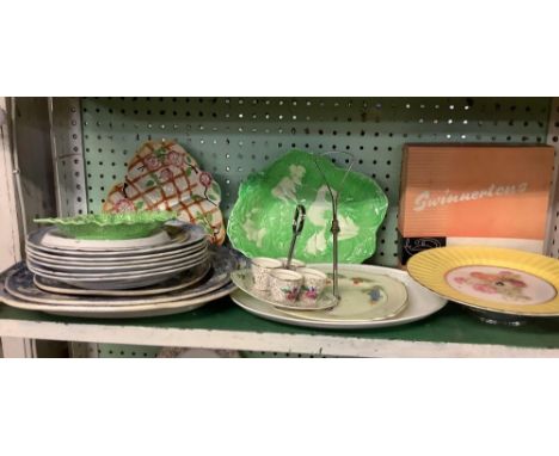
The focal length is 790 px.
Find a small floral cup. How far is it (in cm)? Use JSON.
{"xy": [312, 285], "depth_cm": 109.4}
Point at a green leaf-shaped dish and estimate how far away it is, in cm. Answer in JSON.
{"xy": [312, 192], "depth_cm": 126.8}
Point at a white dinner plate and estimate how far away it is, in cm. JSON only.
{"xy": [114, 267], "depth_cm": 103.5}
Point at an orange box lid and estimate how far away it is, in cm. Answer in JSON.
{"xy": [475, 191], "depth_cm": 118.7}
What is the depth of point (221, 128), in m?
1.273
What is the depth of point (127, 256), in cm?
104.1
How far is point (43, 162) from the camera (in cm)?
128.3
